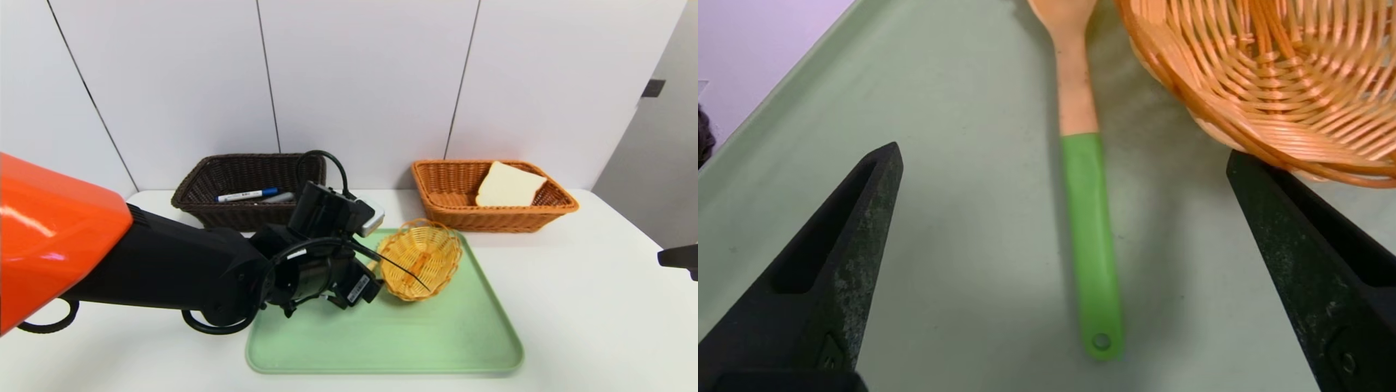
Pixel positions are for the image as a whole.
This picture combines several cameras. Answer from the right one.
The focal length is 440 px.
From this photo, how wide is the green handle at <1091, 238>? In inches, please.
Around 0.6 inches.

Depth to the green handle at <1091, 238>, please. In inches, please.
Around 5.8 inches.

